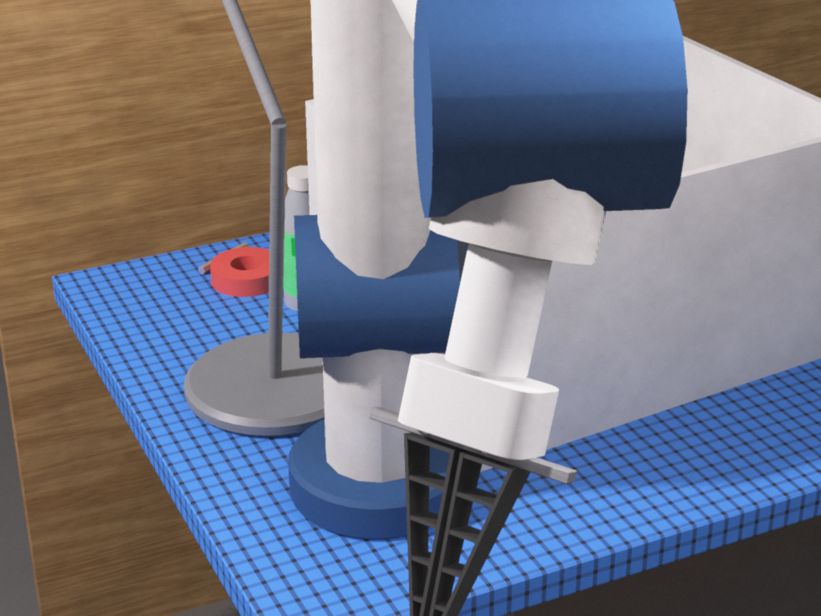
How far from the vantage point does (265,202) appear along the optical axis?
202.6 centimetres

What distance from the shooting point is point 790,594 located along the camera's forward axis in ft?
7.50

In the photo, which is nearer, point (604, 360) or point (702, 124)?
point (604, 360)

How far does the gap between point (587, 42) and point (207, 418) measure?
71.2 cm

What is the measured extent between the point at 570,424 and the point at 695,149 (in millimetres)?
393

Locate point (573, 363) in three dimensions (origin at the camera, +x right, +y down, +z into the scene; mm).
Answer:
(133, 45, 1303)

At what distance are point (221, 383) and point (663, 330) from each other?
38.1 cm

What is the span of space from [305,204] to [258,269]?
116 mm

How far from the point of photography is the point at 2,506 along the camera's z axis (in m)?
2.48

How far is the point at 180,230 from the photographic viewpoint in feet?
6.53

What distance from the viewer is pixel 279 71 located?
195.5cm

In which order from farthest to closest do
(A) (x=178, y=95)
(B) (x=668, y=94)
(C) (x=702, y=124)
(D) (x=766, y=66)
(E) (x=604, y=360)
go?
1. (D) (x=766, y=66)
2. (A) (x=178, y=95)
3. (C) (x=702, y=124)
4. (E) (x=604, y=360)
5. (B) (x=668, y=94)

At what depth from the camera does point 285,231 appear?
1.51 meters

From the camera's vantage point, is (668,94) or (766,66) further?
(766,66)

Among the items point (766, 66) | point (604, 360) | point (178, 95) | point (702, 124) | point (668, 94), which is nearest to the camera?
point (668, 94)

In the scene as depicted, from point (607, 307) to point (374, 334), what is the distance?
0.765ft

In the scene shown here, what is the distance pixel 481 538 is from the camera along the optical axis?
2.563 ft

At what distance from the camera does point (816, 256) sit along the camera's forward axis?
1.40 metres

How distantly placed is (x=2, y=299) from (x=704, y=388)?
0.92 metres

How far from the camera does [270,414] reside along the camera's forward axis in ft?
4.41

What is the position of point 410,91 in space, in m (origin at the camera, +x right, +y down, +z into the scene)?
(0.000, -0.143, 1.058)

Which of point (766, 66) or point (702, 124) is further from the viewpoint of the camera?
point (766, 66)

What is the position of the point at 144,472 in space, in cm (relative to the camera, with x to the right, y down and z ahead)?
(-35.3, 21.9, 212.6)
